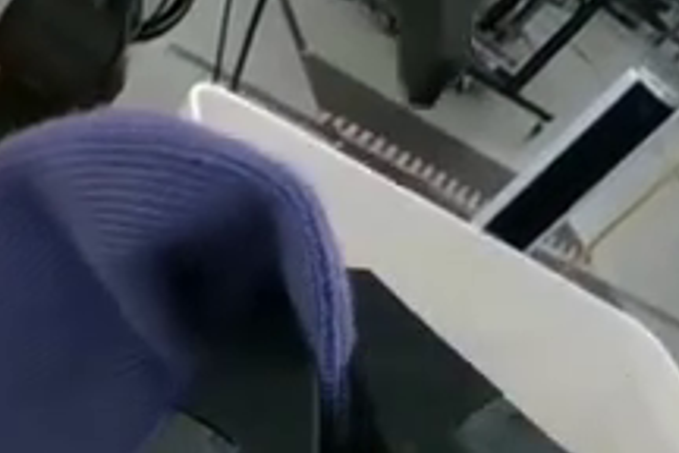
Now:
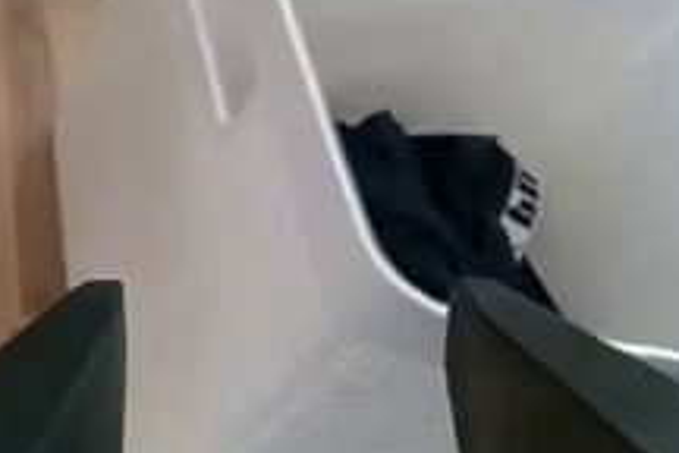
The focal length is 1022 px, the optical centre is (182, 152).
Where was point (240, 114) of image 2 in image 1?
hidden
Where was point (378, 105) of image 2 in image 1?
hidden
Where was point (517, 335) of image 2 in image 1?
on the gripper
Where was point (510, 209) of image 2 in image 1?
out of view
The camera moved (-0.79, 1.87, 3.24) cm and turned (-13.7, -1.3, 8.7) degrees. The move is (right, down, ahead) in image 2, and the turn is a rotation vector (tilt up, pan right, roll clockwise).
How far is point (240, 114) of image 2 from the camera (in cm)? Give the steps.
Match in image 1: hidden, so can't triangulate
Estimated depth ≈ 35.6 cm
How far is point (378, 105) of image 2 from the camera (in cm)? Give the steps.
Match in image 1: hidden, so can't triangulate
Estimated depth ≈ 62.2 cm
